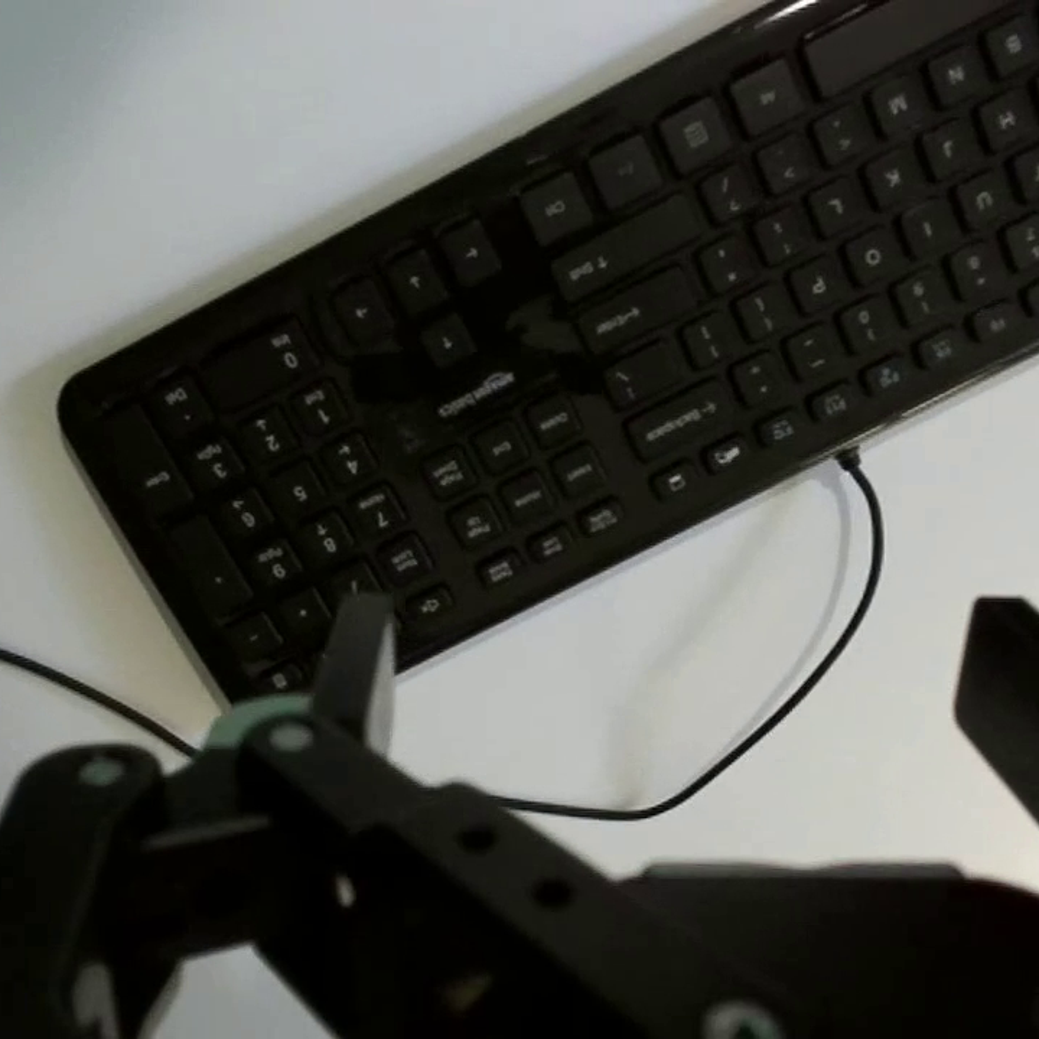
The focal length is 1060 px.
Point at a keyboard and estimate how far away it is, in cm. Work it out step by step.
Pixel: (883, 189)
Opposite edges: (650, 68), (840, 448)
Size in the image = √((840 - 650)² + (448 - 68)²) = 425 px
Actual size ≈ 13.5 cm
Distance from the camera = focal length · actual size / size in the image = 1060 · 13.5 / 425 = 33.7 cm
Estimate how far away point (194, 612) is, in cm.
35.5
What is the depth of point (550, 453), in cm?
34.6
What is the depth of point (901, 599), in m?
0.396
